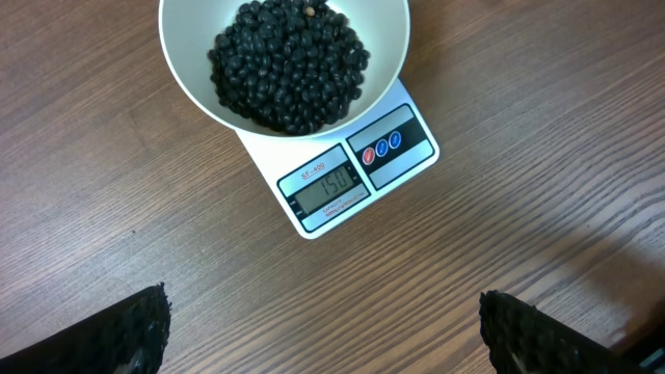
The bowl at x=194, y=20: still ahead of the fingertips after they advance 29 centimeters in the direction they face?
no
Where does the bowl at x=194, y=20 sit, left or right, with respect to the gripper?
left
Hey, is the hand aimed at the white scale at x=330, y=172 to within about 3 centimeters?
no
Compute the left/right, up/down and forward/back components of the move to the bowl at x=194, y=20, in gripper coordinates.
left 104 millimeters, up 75 millimeters and forward 211 millimeters
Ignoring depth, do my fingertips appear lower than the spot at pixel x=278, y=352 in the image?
no
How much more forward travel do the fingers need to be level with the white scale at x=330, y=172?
208 millimeters
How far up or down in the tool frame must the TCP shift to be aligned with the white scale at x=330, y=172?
down 49 millimeters
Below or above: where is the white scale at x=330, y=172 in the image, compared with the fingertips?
above
